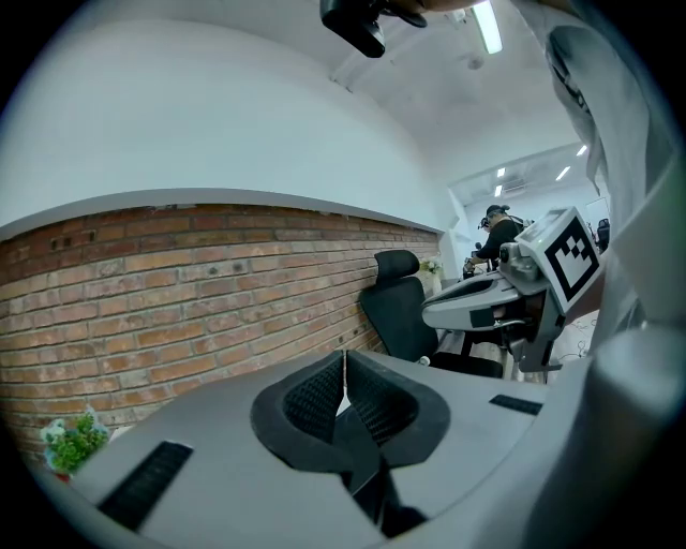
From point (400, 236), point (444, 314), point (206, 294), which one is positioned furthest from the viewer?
point (400, 236)

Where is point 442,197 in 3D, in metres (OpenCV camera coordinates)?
(1.610, -1.228, 2.249)

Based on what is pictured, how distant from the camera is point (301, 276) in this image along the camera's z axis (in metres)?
0.76

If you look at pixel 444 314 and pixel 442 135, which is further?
pixel 442 135

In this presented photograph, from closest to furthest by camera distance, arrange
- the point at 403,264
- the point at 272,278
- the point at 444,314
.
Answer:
the point at 444,314 < the point at 272,278 < the point at 403,264

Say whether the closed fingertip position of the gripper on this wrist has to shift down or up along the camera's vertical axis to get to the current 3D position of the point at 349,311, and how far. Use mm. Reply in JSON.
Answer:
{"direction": "down", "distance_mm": 164}

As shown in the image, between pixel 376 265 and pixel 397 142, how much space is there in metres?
1.58

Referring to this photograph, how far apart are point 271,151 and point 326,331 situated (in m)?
0.89

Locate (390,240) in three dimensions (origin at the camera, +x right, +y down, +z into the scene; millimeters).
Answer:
(413, -283, 1356)

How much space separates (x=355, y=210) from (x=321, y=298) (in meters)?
0.55

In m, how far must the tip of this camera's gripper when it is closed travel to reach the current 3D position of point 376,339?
0.98

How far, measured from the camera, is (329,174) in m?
0.79

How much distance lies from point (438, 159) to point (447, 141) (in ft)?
1.09

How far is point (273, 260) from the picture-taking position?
68.5 centimetres

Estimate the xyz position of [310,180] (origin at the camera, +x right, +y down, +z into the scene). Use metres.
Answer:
(-0.157, -0.445, 0.706)

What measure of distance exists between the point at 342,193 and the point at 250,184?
48.1 centimetres

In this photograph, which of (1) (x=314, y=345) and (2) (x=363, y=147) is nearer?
(1) (x=314, y=345)

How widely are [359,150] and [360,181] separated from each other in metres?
0.31

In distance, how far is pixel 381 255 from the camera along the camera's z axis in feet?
3.17

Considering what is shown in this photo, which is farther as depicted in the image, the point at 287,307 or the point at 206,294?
the point at 287,307

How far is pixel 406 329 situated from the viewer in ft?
3.15

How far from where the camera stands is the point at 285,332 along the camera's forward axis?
0.65 metres

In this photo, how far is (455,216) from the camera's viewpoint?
7.242 ft

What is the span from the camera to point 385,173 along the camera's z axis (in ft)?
3.90

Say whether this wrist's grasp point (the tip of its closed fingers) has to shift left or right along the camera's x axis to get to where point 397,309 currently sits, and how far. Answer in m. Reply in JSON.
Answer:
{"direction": "right", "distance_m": 0.331}

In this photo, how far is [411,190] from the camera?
1.46 meters

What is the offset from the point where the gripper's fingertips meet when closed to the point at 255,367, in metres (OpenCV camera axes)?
(-0.350, 0.315, 0.424)
